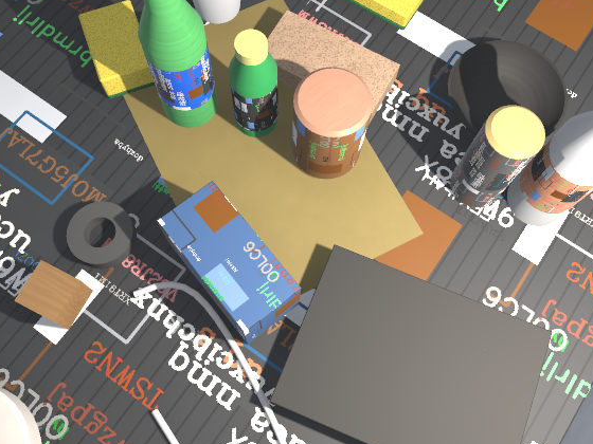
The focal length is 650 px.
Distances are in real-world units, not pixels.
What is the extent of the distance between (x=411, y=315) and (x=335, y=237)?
114mm

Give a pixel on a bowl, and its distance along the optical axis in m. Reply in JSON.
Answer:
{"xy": [506, 84], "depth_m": 0.734}

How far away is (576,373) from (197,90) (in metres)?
0.465

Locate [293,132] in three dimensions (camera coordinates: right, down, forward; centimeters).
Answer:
(-0.3, -8.9, 64.7)

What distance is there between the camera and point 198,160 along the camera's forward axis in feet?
2.295

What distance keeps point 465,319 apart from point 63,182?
435 millimetres

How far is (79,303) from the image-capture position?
25.05 inches

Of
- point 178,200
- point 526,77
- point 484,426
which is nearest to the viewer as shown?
point 484,426

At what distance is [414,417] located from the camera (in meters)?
0.594

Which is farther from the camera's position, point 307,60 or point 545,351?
point 307,60

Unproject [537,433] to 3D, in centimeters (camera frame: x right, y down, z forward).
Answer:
(22.8, 20.0, 61.9)

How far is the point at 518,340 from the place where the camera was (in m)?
0.617

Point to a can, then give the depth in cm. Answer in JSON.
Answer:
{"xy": [329, 122], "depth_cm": 59.5}

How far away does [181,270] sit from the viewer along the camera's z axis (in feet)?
2.171

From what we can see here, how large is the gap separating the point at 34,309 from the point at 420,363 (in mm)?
361

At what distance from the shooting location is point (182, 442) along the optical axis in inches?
24.01

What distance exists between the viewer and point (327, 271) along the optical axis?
0.635 meters

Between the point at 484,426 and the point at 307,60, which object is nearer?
the point at 484,426

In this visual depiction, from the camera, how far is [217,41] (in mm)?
747
